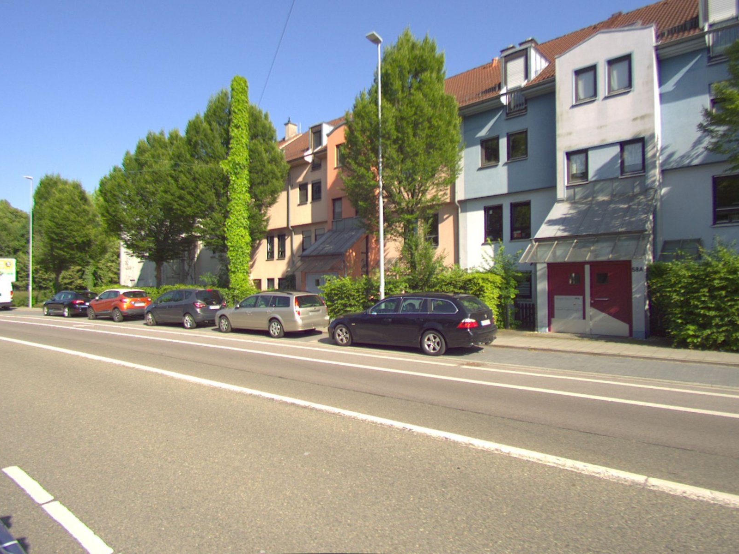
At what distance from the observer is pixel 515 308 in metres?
16.8

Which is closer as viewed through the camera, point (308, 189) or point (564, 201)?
point (564, 201)

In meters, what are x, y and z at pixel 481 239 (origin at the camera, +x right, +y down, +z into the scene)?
(4.63, -1.54, 19.67)

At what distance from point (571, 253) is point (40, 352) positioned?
48.2 feet

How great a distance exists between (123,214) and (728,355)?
89.1ft

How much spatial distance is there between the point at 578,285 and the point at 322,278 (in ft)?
30.8

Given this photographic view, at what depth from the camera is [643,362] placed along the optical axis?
33.8 feet

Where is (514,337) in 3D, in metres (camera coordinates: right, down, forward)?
(4.41, 1.81, 14.49)

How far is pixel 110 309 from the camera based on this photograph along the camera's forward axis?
21515 millimetres

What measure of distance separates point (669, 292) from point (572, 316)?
325 cm

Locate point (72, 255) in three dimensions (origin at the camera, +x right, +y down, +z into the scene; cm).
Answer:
(-2140, -148, 3174)

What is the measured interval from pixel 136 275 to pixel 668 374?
129ft

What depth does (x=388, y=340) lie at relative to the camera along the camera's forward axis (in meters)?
12.1

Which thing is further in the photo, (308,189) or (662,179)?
(308,189)

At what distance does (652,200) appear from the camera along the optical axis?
14524mm

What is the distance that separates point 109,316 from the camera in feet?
71.6

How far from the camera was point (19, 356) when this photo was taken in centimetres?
978

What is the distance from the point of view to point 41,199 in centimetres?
3493

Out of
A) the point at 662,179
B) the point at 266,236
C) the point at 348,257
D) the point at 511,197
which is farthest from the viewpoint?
the point at 266,236

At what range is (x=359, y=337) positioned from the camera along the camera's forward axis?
12836mm

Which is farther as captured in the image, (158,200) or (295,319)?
(158,200)

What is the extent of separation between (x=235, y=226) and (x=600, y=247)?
1565cm

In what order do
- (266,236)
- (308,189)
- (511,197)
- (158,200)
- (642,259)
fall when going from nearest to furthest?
1. (642,259)
2. (511,197)
3. (158,200)
4. (308,189)
5. (266,236)
